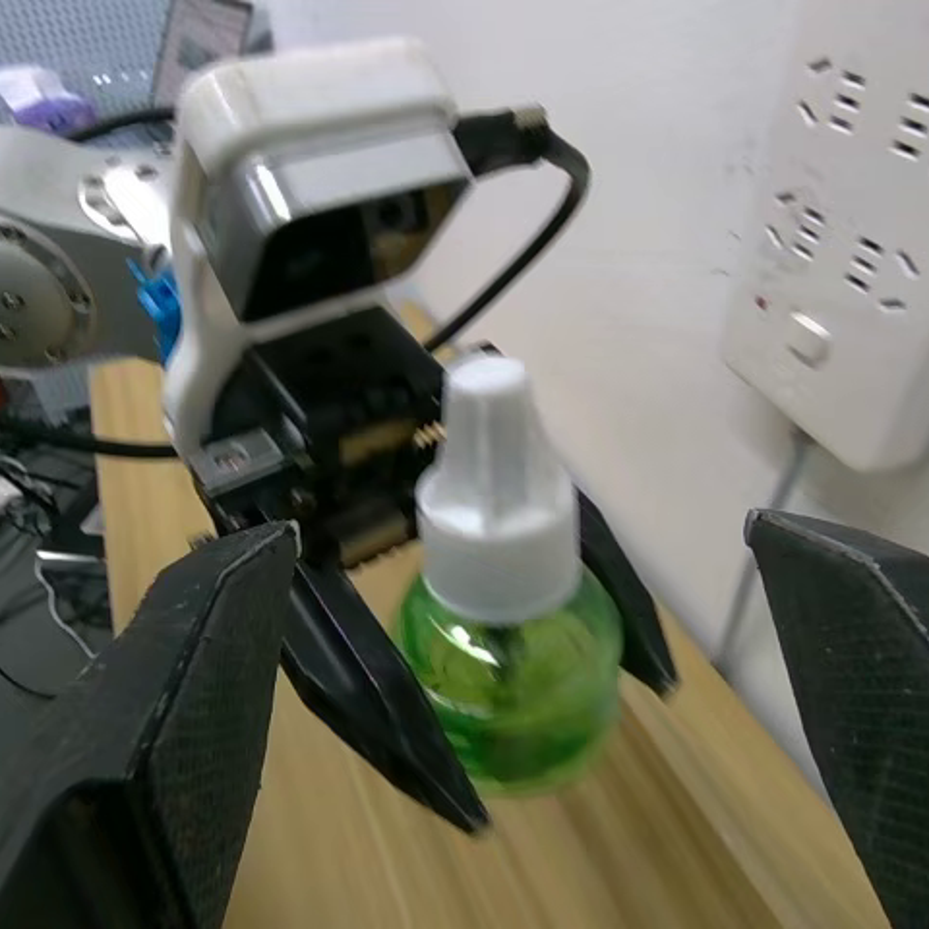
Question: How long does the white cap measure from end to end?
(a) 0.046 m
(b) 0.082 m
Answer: a

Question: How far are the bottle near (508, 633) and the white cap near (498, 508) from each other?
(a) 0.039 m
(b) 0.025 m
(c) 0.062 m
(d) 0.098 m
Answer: b

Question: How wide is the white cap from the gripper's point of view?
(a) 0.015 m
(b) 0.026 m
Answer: b

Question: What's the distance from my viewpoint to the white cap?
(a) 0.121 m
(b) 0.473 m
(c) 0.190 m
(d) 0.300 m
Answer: a

